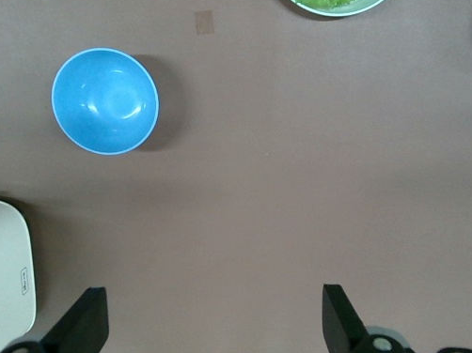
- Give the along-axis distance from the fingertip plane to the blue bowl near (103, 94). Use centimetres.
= 35.0
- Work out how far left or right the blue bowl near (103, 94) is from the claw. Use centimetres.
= left by 17.9
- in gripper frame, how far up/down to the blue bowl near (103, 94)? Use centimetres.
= up by 11.6
